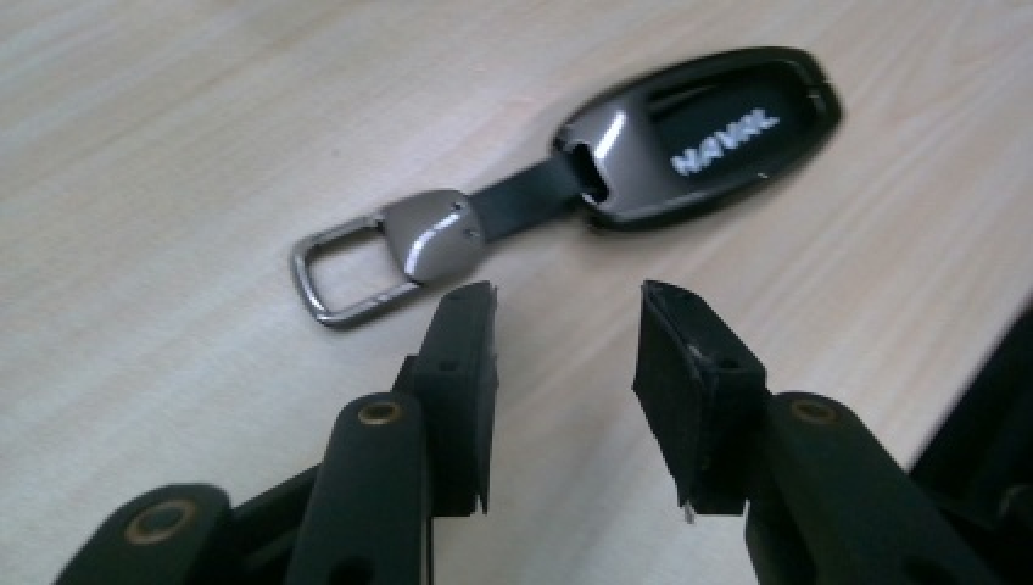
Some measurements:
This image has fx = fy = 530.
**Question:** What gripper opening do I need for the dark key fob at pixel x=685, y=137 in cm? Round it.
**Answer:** 4

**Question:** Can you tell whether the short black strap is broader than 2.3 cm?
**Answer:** no

